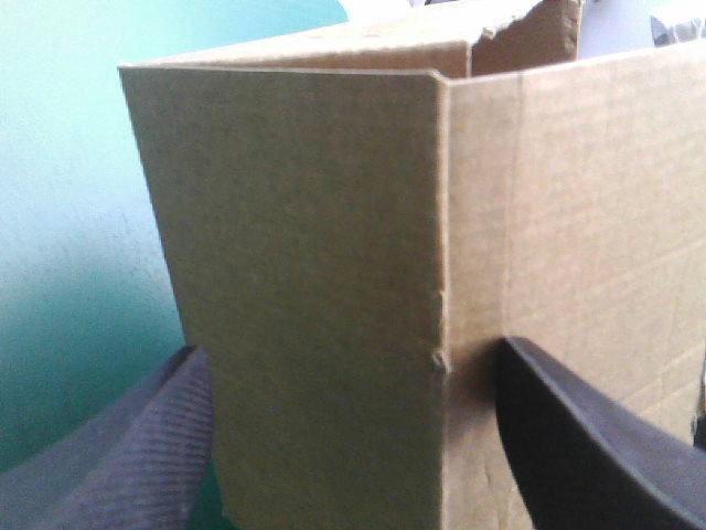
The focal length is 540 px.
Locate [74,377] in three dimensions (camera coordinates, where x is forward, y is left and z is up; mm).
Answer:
(318, 158, -80)

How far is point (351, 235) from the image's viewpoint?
0.115 meters

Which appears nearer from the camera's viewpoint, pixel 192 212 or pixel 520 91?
pixel 520 91

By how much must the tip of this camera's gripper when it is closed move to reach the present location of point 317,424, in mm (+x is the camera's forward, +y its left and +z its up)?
(30, 10, -20)

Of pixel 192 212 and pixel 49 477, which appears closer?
pixel 49 477

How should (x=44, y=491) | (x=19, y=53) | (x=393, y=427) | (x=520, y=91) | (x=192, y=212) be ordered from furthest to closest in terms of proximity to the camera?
(x=19, y=53) → (x=192, y=212) → (x=393, y=427) → (x=520, y=91) → (x=44, y=491)

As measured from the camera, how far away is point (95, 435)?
81 millimetres

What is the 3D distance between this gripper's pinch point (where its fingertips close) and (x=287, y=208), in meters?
0.042

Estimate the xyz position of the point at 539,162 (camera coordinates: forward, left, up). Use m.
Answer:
(0.108, -0.038, 0.015)

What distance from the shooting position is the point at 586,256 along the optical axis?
0.127m

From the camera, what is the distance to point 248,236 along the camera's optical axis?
0.143 meters

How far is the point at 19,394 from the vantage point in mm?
292

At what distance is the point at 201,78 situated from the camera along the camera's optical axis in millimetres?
134

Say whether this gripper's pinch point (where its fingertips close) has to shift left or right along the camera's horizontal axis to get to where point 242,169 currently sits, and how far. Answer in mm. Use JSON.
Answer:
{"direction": "left", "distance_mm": 28}

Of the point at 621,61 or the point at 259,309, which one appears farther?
the point at 259,309

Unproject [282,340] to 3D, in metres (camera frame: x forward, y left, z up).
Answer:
(0.148, 0.018, -0.028)

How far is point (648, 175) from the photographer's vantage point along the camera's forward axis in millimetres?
132

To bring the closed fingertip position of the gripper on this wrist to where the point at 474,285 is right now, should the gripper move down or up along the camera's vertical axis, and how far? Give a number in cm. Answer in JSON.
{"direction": "up", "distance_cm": 2.2}

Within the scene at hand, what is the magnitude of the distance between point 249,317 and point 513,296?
76 mm

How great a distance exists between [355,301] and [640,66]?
7.9 centimetres

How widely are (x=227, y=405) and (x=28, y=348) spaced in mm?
181

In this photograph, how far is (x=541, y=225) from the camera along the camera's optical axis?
11.4cm

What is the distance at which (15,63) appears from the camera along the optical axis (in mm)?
368

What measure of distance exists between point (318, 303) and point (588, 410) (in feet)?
0.212

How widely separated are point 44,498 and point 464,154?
3.09 inches

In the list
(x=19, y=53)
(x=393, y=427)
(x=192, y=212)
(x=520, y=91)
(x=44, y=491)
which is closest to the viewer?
(x=44, y=491)

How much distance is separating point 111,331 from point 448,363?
0.293 meters
